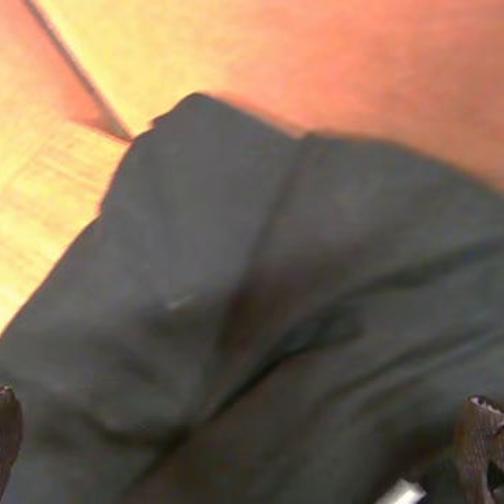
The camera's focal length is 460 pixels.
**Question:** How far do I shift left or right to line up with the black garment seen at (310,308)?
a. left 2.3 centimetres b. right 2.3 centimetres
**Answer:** b

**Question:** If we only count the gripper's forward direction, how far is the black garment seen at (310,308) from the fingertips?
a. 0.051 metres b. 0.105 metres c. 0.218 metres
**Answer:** a

